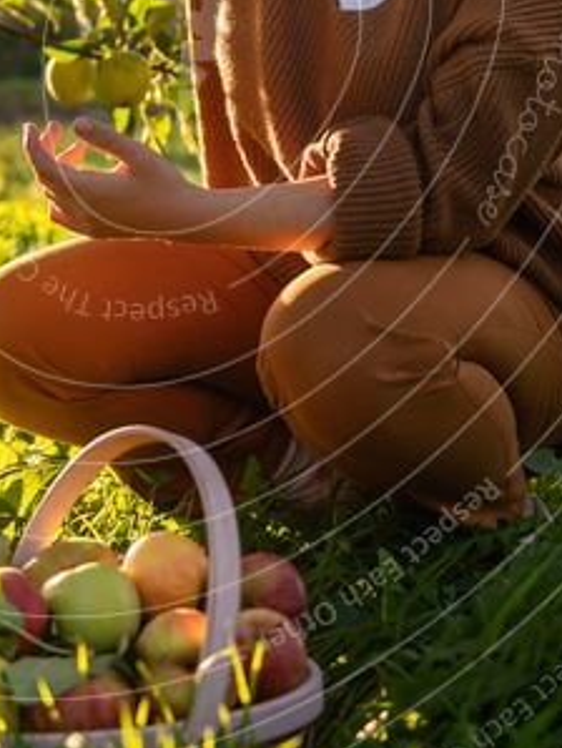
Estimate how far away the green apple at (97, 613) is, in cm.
207.4
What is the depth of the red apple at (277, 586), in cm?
217.8
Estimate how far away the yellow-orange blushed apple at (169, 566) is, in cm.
215.6
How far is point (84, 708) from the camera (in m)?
1.96
